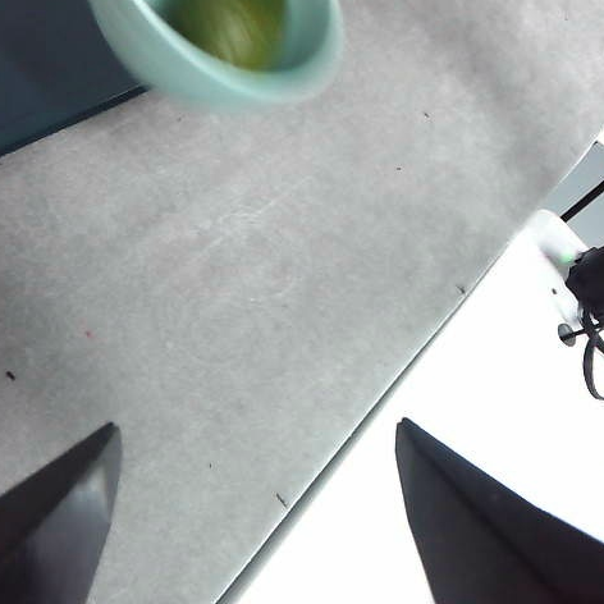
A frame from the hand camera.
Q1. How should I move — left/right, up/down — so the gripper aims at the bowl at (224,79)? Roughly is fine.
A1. Left 0.02 m; up 0.07 m

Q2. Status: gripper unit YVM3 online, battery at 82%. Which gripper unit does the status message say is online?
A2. The gripper unit that is online is YVM3.

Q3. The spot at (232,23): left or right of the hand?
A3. Left

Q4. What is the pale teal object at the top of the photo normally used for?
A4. Holding food

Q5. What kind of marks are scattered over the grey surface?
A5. Small dark specks and faint scratches

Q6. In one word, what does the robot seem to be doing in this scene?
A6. Reaching

